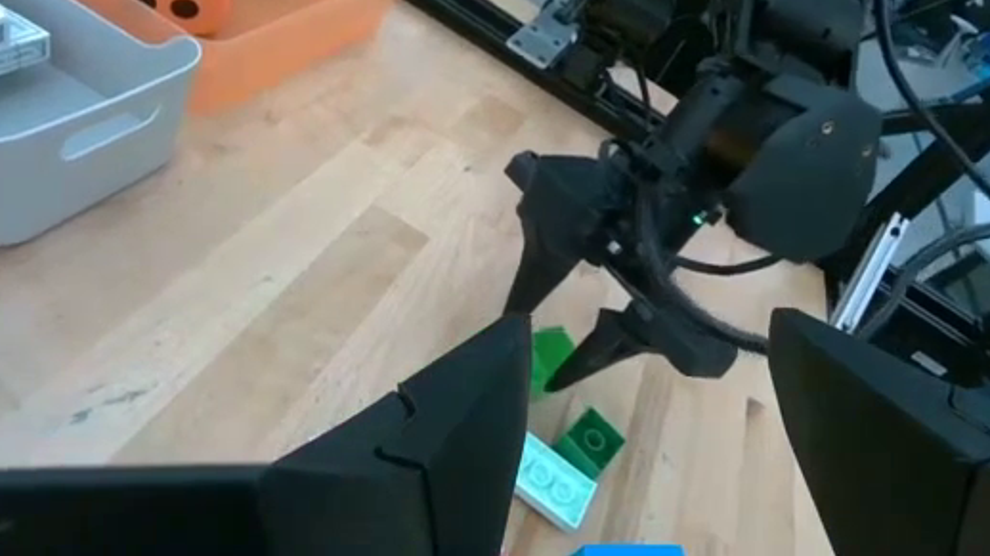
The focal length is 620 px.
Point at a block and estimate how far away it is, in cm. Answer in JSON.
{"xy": [557, 490], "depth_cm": 35.3}
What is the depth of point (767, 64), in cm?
29.9
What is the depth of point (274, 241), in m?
0.385
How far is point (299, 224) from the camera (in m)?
0.402
